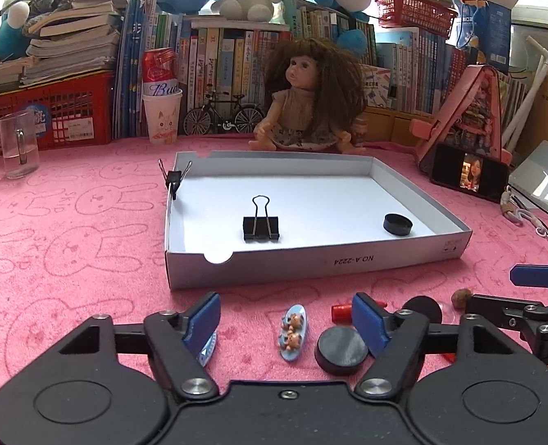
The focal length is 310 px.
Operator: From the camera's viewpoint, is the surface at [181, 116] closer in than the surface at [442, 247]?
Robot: no
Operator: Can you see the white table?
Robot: no
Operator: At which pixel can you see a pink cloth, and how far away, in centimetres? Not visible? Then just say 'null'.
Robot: [65, 252], 24 centimeters
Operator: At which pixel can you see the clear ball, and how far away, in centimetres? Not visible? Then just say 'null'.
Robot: null
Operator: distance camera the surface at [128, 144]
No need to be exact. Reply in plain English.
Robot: It's roughly 53 centimeters from the lens.
